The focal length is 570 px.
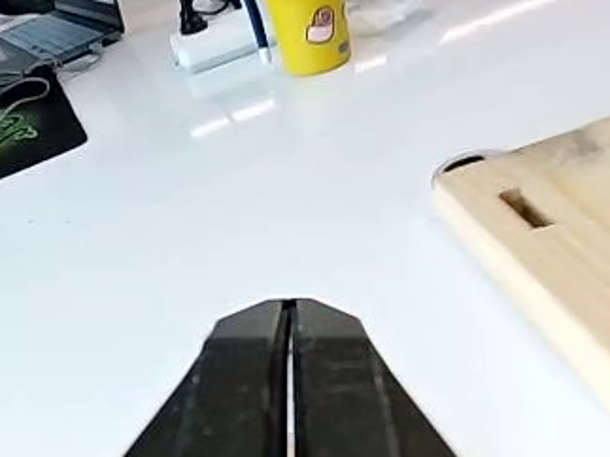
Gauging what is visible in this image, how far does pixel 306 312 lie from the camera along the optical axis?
0.299ft

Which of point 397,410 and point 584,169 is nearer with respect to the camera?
point 397,410

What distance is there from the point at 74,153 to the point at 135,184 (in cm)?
12.1

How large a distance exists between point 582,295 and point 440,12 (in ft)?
1.52

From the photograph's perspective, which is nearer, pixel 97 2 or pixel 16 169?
pixel 16 169

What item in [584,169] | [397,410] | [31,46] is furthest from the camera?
[31,46]

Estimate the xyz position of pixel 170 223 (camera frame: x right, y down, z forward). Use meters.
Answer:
(-0.094, -0.003, 0.397)

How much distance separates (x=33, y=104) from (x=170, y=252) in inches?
17.26

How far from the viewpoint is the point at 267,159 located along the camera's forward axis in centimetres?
44.1

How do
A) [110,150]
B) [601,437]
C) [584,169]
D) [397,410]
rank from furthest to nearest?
[110,150] → [584,169] → [601,437] → [397,410]

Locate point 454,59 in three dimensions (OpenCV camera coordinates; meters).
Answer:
(0.126, -0.142, 0.507)

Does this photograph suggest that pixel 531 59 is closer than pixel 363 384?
No

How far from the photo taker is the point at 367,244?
0.33m

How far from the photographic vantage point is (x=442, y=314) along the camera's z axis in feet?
0.88

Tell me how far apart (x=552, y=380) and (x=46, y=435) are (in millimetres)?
227

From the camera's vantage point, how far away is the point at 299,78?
0.56 m

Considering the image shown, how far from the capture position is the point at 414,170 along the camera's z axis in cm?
38.0

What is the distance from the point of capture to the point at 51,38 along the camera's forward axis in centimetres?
91.3

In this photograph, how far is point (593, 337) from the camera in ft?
0.68

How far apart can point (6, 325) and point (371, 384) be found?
335 millimetres

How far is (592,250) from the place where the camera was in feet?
0.81

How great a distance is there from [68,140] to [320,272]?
0.37 metres

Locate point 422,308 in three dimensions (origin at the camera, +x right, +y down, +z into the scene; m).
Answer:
(0.056, 0.039, 0.273)
